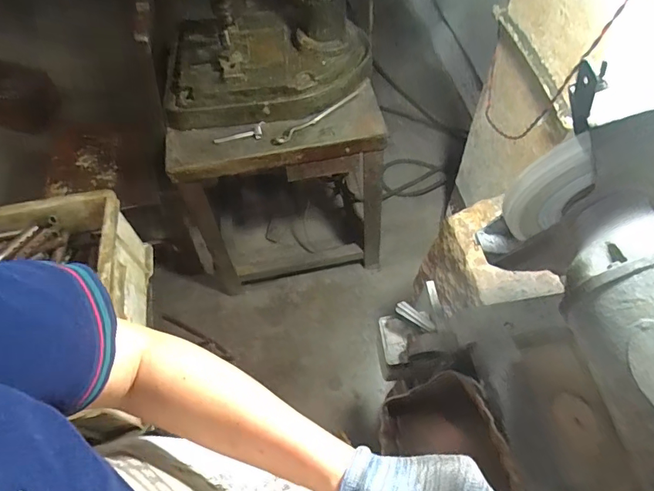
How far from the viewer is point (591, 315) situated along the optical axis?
0.406 meters

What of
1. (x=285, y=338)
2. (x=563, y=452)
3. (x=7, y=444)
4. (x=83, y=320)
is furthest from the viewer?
(x=285, y=338)

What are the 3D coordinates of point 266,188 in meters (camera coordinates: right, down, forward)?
(-0.245, -0.231, 1.830)

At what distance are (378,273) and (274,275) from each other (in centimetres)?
36.1

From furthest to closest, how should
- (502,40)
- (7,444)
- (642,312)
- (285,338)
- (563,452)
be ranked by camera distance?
(285,338) → (502,40) → (563,452) → (642,312) → (7,444)

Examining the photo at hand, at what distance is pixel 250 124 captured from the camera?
3.440 feet

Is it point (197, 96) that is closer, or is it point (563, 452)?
point (563, 452)

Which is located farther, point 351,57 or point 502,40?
point 351,57

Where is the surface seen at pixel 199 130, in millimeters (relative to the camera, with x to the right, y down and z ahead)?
(-306, -277, 1083)

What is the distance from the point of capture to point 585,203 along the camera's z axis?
0.471 meters

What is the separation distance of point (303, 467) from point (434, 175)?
62.27 inches

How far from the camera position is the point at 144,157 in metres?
1.216

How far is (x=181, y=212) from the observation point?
50.04 inches

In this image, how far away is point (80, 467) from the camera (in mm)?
221

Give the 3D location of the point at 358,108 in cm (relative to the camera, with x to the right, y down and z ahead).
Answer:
(7.7, -33.7, 110.6)

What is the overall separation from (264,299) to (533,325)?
1.074 meters

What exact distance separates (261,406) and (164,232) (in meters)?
1.225

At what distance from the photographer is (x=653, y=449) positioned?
0.354 metres

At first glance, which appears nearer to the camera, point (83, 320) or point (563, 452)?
point (83, 320)

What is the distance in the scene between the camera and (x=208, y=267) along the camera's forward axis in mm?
1670

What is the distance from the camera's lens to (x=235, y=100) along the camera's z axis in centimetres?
107.7

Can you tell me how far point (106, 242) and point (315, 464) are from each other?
0.485 metres

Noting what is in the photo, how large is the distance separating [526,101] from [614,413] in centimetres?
80.2
